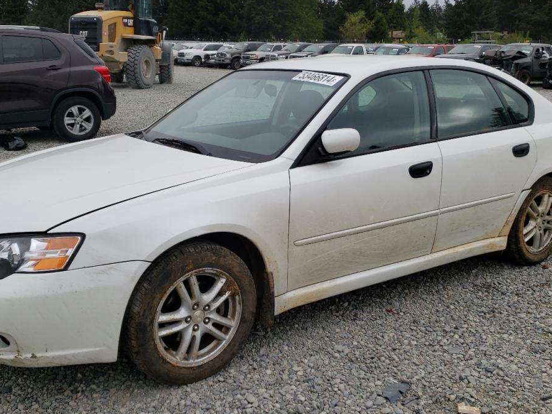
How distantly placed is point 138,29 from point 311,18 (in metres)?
60.5

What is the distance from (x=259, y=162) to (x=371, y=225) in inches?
30.7

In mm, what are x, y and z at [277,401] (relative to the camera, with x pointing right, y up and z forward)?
(6, -923, 3007)

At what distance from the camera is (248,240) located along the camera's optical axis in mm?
3183

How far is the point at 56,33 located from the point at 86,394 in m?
8.01

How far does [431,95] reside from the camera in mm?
4079

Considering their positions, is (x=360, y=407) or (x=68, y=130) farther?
(x=68, y=130)

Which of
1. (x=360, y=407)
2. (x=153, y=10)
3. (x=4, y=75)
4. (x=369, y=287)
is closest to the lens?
(x=360, y=407)

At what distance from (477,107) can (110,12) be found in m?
16.4

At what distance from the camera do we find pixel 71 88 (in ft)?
31.4

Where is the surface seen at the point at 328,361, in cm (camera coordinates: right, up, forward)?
(28, -82, 338)

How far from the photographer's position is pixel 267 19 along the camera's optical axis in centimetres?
6781

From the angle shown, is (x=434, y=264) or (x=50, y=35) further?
(x=50, y=35)

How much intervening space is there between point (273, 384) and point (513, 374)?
49.0 inches

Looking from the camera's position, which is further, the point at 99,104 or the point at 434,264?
the point at 99,104

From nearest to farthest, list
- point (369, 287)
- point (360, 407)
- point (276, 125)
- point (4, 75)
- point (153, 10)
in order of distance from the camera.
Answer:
point (360, 407), point (276, 125), point (369, 287), point (4, 75), point (153, 10)

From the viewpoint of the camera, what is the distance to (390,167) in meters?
3.66

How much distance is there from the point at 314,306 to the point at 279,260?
0.87 m

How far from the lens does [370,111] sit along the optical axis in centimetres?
374

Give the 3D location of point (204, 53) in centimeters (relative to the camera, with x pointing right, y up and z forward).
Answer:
(-442, 948, 3843)

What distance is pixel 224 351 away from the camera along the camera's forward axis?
3.18m

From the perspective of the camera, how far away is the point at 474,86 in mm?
4407

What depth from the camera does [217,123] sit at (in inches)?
157
